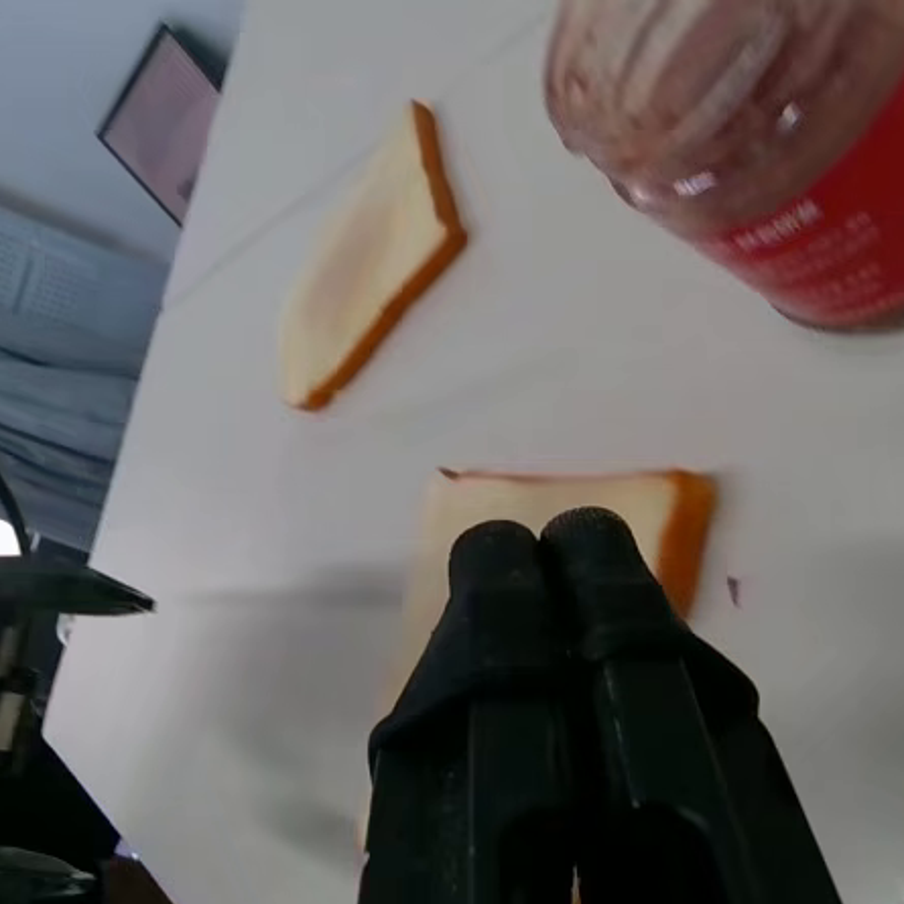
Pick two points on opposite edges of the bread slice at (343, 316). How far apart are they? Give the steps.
Actual size ~ 12.8 cm
Opposite edges: (289, 403), (442, 163)
Apparent size = sqrt((442 - 289)**2 + (403 - 163)**2) = 285 px
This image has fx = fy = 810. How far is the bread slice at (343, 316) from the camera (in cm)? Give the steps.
Depth = focal length * actual size / apparent size = 810 * 12.8 / 285 = 36.4 cm
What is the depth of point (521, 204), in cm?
28.7
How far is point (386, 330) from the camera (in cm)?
33.9
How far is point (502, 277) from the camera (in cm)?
28.3
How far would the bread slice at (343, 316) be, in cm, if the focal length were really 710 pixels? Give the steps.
Depth = focal length * actual size / apparent size = 710 * 12.8 / 285 = 31.9 cm
